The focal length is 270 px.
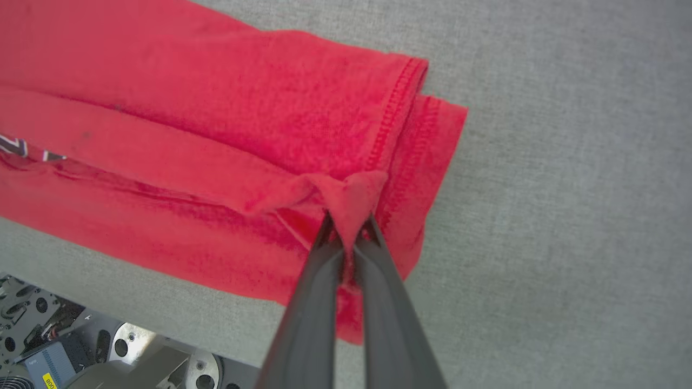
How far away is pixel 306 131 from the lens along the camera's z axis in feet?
0.420

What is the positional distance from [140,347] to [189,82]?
0.433 metres

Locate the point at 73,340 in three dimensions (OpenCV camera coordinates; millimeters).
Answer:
(-434, 236, 394)

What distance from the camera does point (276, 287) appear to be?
0.452ft

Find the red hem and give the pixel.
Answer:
(351,199)

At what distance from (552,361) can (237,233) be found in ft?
0.591

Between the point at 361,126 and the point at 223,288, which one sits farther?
the point at 223,288

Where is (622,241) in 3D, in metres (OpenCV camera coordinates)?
(0.139, 0.024, 0.126)

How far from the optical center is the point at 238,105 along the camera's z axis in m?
0.130

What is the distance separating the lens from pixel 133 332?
38.0cm

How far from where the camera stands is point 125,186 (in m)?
0.138

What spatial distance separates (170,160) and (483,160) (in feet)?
0.494

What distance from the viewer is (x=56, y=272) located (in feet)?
0.546

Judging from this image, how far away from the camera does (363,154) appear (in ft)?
0.400

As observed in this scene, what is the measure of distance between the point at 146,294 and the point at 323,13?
7.54 inches

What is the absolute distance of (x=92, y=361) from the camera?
1.309 feet
